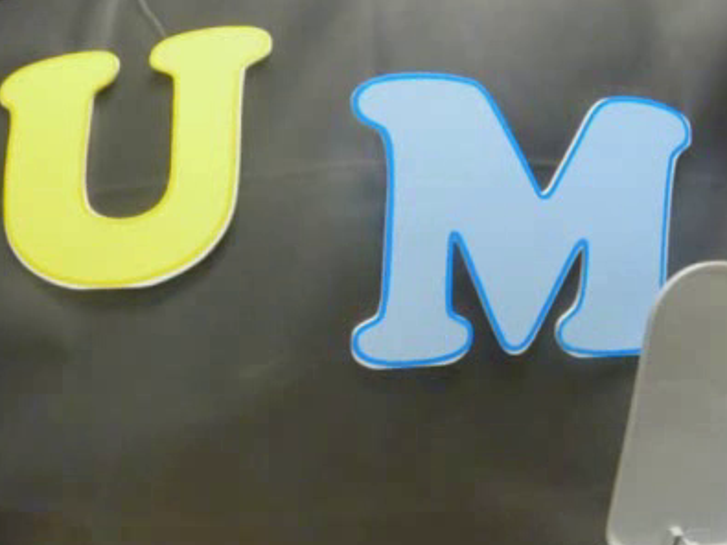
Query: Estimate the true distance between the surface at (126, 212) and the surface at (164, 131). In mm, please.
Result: 102
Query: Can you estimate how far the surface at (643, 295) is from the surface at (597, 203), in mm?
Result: 109
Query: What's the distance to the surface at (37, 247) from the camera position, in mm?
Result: 564
